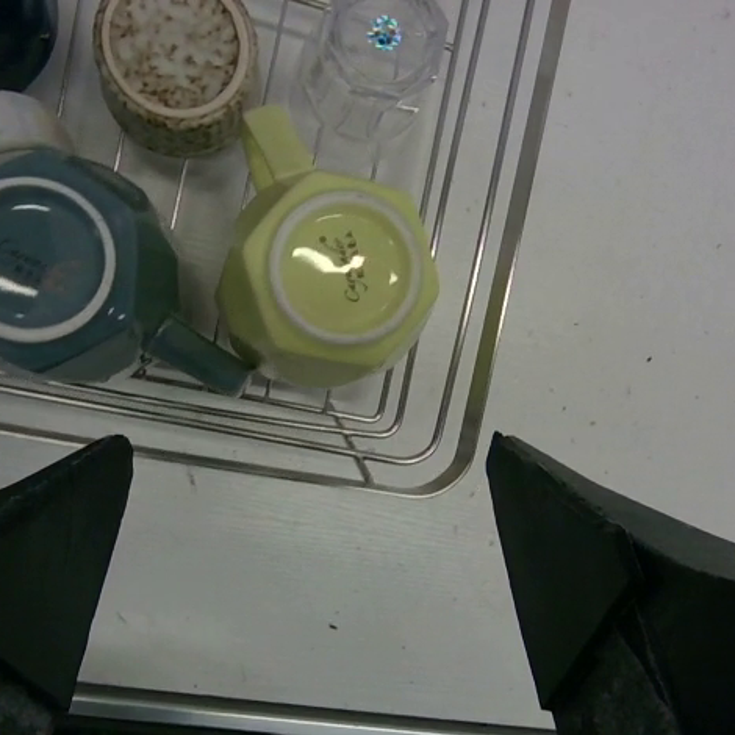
Which way must the camera pan, right or left, for the beige speckled cup at (175, 58) to arrive at the middle of the frame?
left
In the camera's view, which direction should the gripper travel to reach the beige speckled cup at (175, 58), left or right?
left
Counting pixel rows from the top of the image, which of the pale yellow-green cup at (329, 285) or the handle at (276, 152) has the higher row index?
the pale yellow-green cup
Suppose the picture is drawn on a screen starting at its top row. Which shows up first, the handle or the pale yellow-green cup at (329, 285)?
the handle
